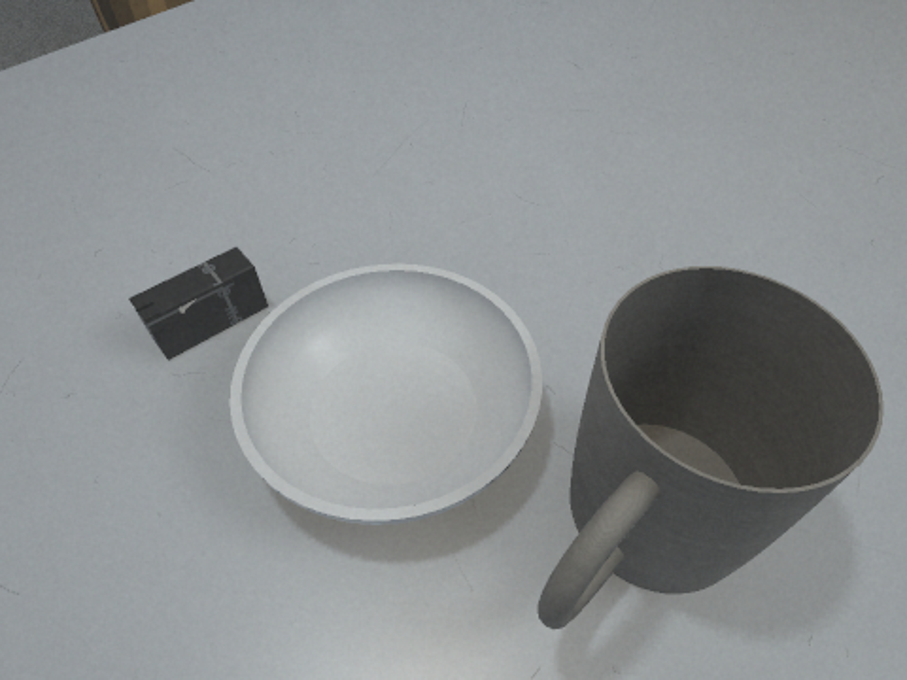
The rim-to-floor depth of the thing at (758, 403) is 0.095 m.
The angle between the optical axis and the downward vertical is 38 degrees.
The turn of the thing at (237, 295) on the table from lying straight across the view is 39 degrees.
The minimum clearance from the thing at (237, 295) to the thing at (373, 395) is 0.031 m.
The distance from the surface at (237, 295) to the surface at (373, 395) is 0.085 m.
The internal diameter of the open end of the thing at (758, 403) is 0.080 m.
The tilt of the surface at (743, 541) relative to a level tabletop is 89 degrees.
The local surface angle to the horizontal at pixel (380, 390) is 0 degrees.
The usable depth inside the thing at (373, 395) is 0.027 m.
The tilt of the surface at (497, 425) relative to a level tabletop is 40 degrees.
